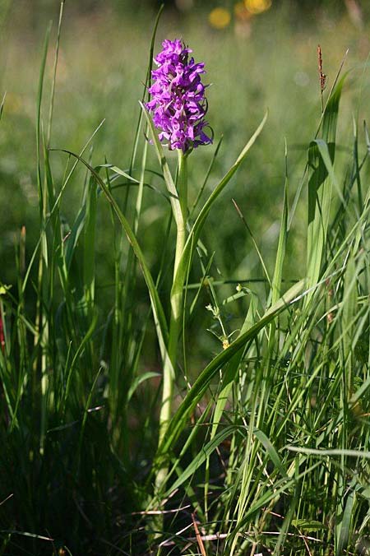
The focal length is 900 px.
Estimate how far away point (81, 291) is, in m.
0.678
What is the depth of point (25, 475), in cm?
63.8
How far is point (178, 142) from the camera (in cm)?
58.3
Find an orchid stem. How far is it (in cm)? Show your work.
Location: (175, 317)
Opposite edges: (158, 489), (185, 156)
Size in pixels = √((185 - 158)² + (489 - 156)²) = 334 px
Actual size ≈ 23.0 cm
Distance from the camera = focal length × actual size / size in pixels = 900 × 23.0 / 334 = 62.0 cm
